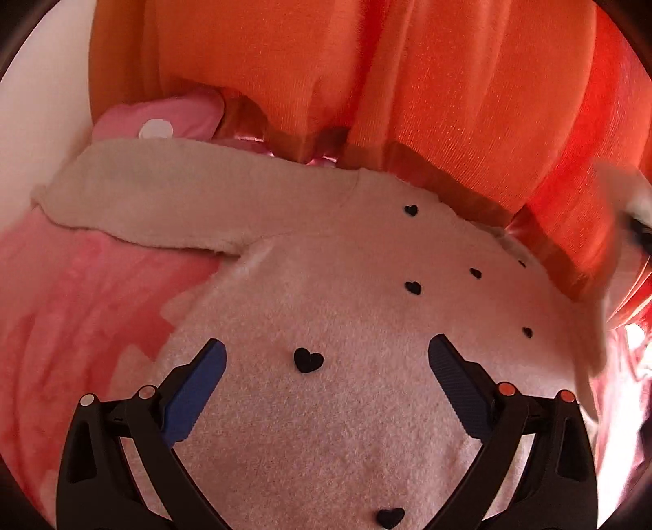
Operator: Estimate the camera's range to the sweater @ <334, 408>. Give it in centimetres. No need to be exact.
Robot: 15 cm
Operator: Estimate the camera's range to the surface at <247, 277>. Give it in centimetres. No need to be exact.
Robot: 20 cm
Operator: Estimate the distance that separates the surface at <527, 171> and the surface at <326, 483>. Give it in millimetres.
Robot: 396 mm
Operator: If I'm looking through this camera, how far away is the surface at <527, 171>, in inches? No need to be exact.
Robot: 9 in
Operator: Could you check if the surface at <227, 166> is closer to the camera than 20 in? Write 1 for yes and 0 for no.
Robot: 1
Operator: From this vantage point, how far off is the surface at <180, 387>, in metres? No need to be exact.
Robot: 0.07 m
